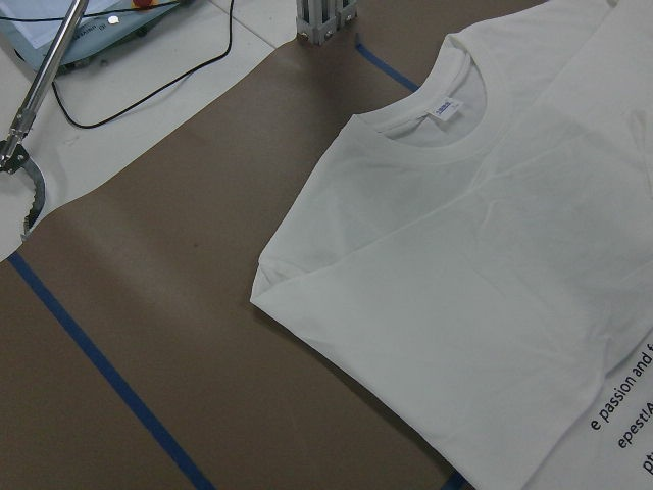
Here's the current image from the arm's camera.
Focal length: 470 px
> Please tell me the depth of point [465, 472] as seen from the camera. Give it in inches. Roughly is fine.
roughly 13 in
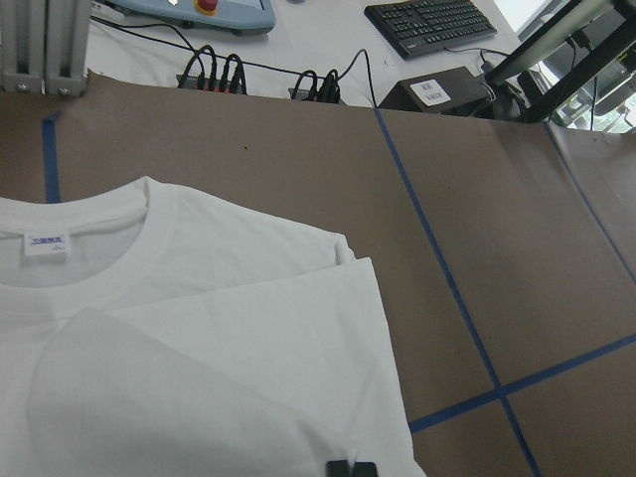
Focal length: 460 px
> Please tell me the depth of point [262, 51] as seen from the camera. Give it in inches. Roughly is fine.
roughly 30 in
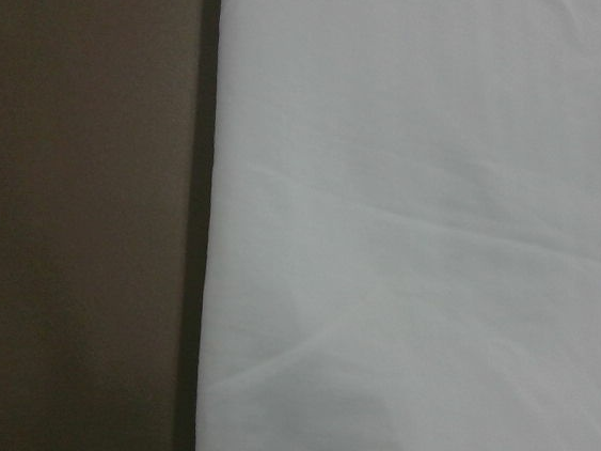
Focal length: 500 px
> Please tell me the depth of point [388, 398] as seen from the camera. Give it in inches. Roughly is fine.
roughly 7 in
